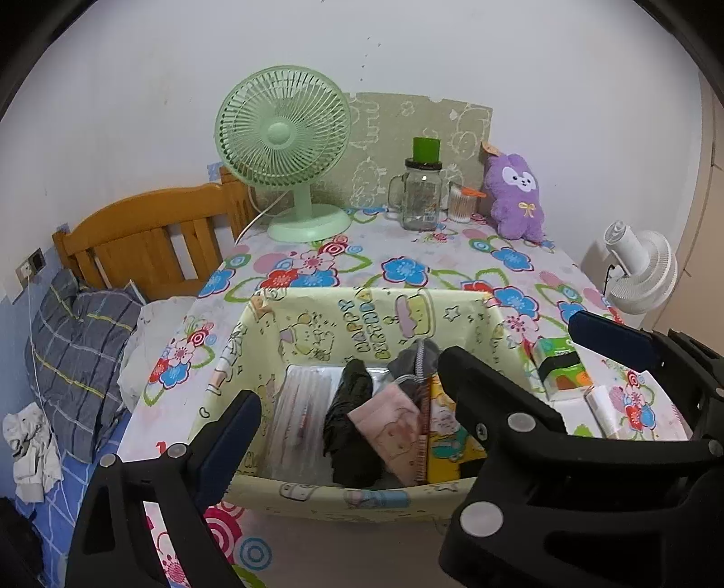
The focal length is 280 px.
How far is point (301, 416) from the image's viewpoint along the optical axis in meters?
0.224

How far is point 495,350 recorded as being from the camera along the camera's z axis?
7.22 inches

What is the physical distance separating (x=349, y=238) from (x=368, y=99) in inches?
12.87

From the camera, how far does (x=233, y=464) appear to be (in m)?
0.080

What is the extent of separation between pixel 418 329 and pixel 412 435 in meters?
0.089

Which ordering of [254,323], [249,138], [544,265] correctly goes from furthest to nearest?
1. [544,265]
2. [249,138]
3. [254,323]

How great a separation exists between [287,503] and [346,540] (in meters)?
0.097

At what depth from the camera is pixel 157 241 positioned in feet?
2.039

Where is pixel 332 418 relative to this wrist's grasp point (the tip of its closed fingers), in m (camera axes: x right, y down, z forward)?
(-0.023, 0.039, 0.061)

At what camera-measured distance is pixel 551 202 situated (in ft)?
1.965

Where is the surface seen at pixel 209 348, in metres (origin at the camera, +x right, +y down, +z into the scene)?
(-0.187, 0.038, 0.297)

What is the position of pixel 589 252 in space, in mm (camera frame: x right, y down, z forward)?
(752, -214, 687)

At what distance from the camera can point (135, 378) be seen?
14.00 inches

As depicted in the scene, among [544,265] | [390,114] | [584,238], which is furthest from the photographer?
[584,238]

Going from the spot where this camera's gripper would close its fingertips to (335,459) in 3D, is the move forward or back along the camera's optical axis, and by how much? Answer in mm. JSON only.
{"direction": "forward", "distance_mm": 37}

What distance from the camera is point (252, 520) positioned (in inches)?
6.28

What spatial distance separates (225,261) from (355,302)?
35.5 centimetres

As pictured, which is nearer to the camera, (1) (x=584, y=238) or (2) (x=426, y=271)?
(2) (x=426, y=271)

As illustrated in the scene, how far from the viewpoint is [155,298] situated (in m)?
0.740

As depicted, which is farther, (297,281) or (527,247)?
(527,247)

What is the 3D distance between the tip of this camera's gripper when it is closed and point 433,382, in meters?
0.054

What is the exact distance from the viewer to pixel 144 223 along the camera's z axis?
1.893ft

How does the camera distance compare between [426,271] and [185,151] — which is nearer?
[426,271]

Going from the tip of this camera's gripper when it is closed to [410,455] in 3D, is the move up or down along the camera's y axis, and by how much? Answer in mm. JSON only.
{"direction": "down", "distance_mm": 58}

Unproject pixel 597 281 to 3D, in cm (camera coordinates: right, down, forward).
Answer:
(86.0, -13.0, 75.7)

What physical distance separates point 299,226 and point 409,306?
1.207 ft

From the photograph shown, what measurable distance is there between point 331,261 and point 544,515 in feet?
1.437
